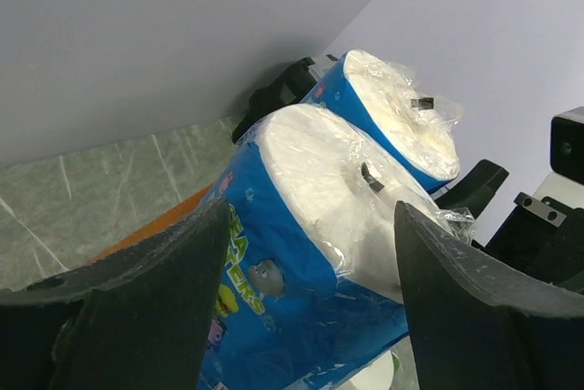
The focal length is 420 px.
Align with the blue-wrapped paper towel roll at [364, 89]: left or right?
Answer:
right
